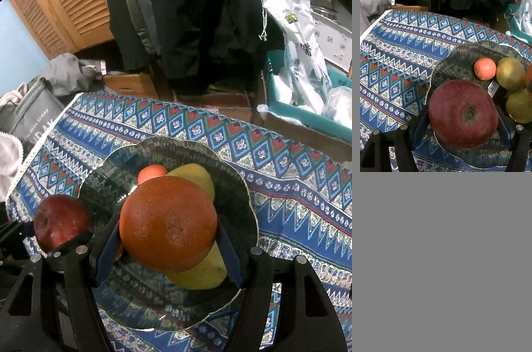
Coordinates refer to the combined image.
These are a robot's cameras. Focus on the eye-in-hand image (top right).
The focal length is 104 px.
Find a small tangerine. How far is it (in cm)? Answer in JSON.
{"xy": [484, 69], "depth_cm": 19.2}
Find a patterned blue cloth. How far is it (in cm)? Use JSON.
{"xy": [390, 59], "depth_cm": 20.6}
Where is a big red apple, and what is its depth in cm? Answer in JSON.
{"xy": [463, 113], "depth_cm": 7.4}
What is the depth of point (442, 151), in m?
0.148
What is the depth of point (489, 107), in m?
0.084
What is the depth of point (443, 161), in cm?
13.7
